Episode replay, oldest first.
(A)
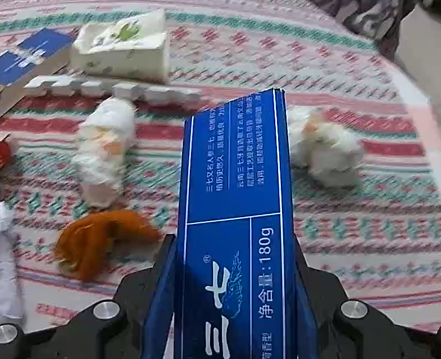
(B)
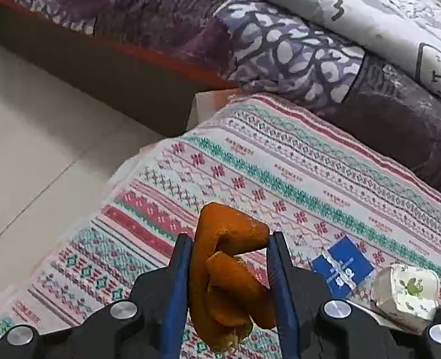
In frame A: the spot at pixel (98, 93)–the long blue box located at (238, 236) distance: 19 centimetres
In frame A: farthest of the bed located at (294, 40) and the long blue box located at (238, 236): the bed
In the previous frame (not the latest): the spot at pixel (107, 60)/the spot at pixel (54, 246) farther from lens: the spot at pixel (107, 60)
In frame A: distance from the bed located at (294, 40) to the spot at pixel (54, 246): 28 centimetres
